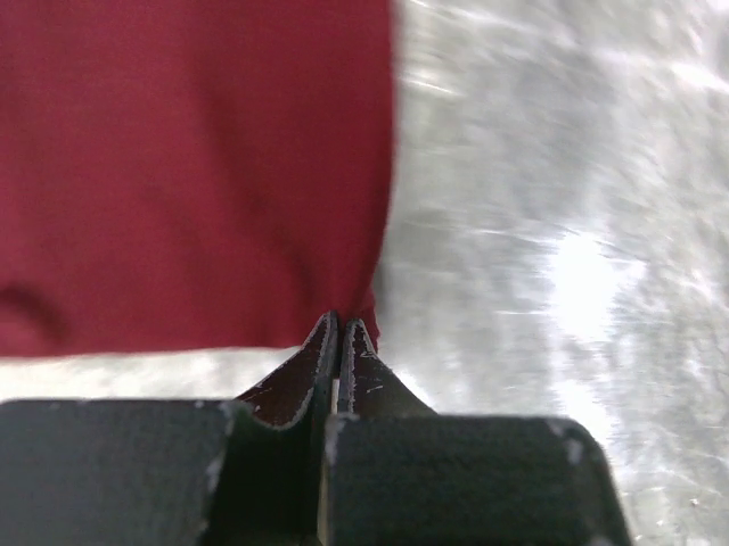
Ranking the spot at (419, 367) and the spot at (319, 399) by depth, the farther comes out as the spot at (419, 367).
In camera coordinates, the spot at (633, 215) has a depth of 16.7 cm.
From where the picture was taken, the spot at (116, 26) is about 18.0 cm away.
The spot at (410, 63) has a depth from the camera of 17.5 cm.
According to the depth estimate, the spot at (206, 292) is 19.6 cm from the camera.
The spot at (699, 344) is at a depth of 16.8 cm.
